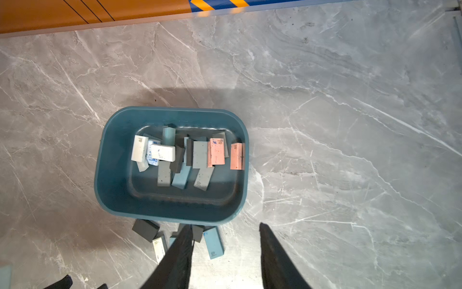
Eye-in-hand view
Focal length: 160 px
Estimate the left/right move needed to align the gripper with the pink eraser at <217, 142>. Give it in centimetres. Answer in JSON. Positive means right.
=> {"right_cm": -1.8}
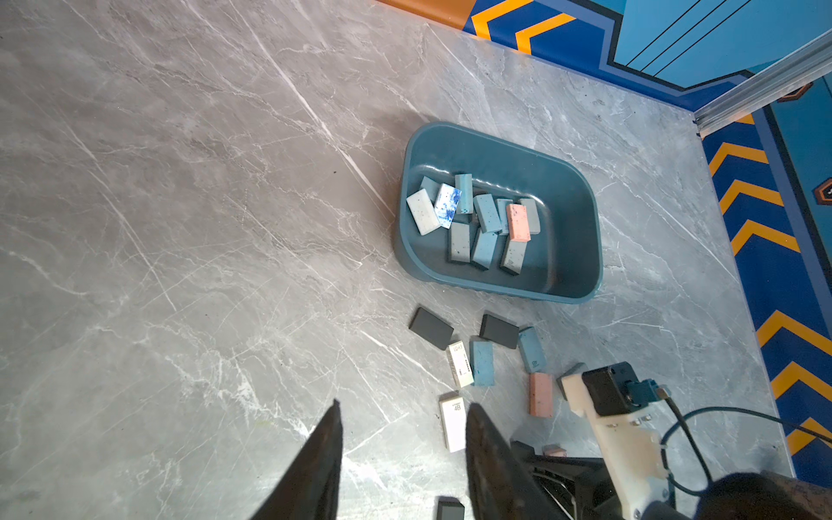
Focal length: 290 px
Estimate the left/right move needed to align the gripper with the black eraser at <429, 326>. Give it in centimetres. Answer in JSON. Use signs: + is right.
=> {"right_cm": 2.4}
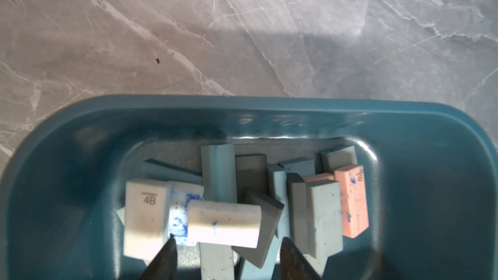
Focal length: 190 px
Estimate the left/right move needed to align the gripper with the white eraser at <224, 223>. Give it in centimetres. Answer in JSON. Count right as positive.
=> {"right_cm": -0.4}
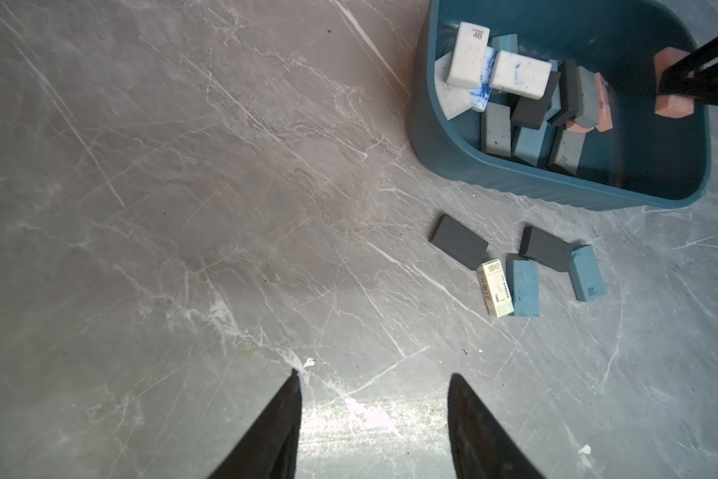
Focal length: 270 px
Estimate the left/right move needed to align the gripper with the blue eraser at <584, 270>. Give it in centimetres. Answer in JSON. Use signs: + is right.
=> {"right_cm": 18.7}
